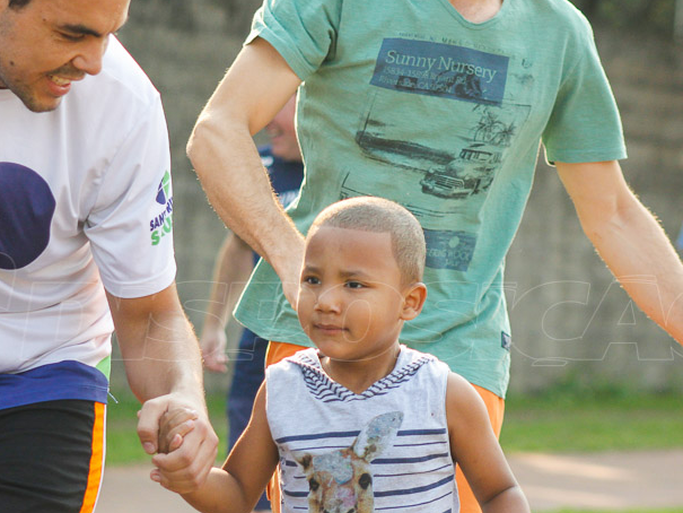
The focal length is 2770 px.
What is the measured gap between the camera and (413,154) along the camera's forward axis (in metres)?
6.62

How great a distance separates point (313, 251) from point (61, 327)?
0.92 meters

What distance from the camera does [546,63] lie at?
6.91 meters

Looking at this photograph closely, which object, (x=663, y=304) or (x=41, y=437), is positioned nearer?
(x=41, y=437)

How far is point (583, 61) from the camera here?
23.2ft

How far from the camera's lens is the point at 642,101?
24834mm

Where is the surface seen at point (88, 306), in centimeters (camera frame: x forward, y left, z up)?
(654, 60, -12)

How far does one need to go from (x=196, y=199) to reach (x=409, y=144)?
13.7 meters

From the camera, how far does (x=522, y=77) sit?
6.82 meters

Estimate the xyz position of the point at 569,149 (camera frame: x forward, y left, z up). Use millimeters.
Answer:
(7282, -600, 280)

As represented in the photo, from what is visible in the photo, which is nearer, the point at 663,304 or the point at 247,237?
the point at 247,237

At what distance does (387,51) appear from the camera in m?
6.59

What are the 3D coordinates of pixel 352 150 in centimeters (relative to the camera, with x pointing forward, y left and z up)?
(663, -3, 25)

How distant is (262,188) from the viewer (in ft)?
20.1

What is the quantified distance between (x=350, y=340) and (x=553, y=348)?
763 inches

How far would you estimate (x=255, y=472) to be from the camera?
5887 millimetres

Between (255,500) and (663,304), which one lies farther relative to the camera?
(663,304)

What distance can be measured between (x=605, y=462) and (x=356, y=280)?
45.3 feet

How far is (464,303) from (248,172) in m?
0.81

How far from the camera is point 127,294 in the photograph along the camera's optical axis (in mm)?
6350

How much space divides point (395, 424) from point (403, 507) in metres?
0.17
